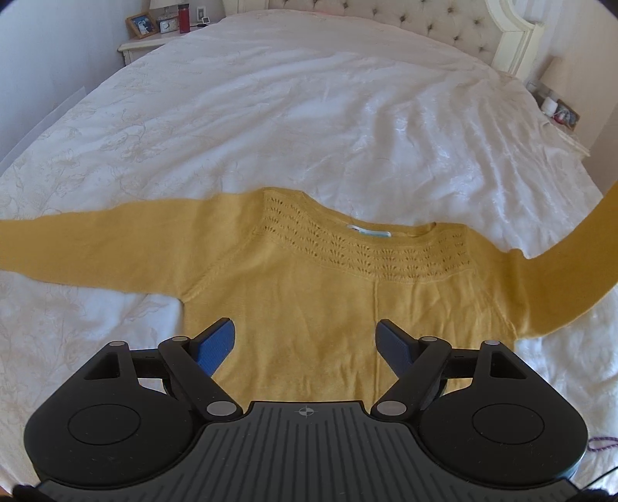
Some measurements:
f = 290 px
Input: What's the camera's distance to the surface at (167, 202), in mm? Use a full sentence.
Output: The range from the camera to the surface at (167, 202) is 346 millimeters.
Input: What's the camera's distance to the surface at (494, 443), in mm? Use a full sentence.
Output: The range from the camera to the surface at (494, 443) is 42 millimeters.
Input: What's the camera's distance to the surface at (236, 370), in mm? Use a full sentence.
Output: The range from the camera to the surface at (236, 370) is 254 millimeters.
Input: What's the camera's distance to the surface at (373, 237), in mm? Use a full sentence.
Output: The range from the camera to the surface at (373, 237) is 354 millimeters.
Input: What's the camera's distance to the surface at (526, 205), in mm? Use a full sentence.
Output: The range from the camera to the surface at (526, 205) is 445 millimeters.
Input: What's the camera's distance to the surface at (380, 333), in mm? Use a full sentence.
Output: The range from the camera to the surface at (380, 333) is 133 millimeters.
